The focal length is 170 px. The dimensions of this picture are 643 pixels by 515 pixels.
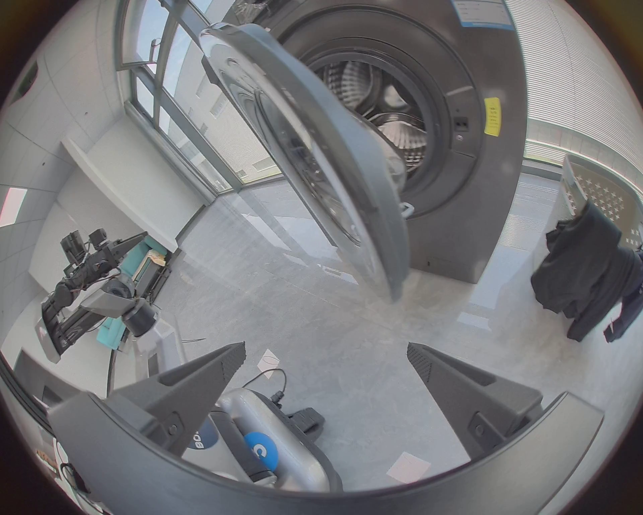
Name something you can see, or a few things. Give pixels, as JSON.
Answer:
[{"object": "black garment", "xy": [583, 269]}]

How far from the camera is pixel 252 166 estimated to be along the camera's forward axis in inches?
75.58

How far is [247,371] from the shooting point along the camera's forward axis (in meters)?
0.628

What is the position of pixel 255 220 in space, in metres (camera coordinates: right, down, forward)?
(-0.577, -0.326, 1.448)

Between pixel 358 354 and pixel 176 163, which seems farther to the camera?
pixel 176 163

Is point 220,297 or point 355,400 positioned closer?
point 355,400

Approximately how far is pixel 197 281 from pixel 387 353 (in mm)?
1601

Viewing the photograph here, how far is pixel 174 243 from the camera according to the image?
2.439 meters

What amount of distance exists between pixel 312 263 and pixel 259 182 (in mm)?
1716

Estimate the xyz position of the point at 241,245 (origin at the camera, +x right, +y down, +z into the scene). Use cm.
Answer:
(-62.8, -9.6, 129.7)

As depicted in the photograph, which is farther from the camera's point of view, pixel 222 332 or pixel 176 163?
pixel 176 163

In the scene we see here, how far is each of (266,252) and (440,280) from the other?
3.071 feet

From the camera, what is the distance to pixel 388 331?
49.4 centimetres

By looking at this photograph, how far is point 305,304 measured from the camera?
70.1cm

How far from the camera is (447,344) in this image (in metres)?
0.389

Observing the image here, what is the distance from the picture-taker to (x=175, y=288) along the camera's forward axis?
1589mm

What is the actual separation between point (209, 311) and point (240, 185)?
2.027 metres

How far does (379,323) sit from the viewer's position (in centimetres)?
52.3
